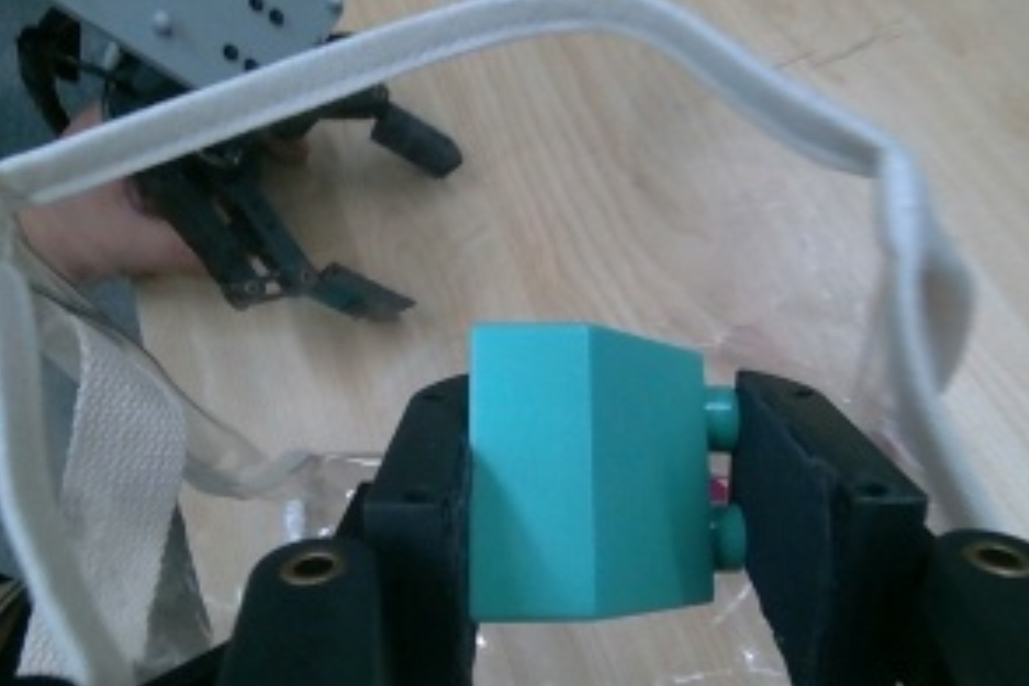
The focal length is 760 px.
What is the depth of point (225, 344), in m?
0.348
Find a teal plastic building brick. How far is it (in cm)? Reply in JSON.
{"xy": [593, 428], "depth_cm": 8.3}
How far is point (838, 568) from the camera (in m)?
0.073
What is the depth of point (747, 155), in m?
0.356
